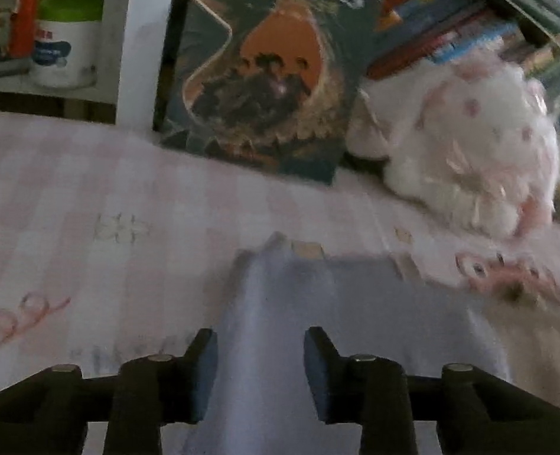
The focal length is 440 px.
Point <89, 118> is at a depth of 0.459 m.
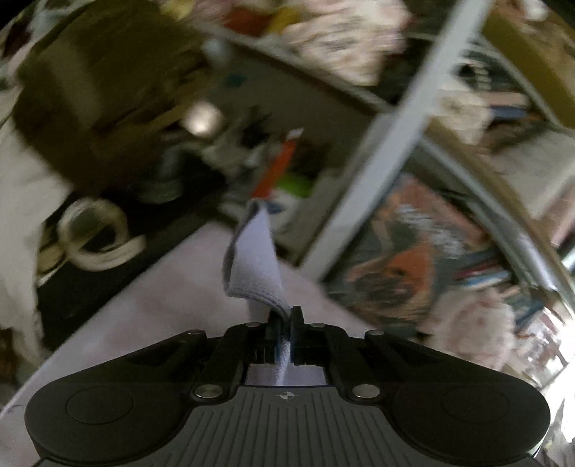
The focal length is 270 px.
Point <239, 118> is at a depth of 0.560 m.
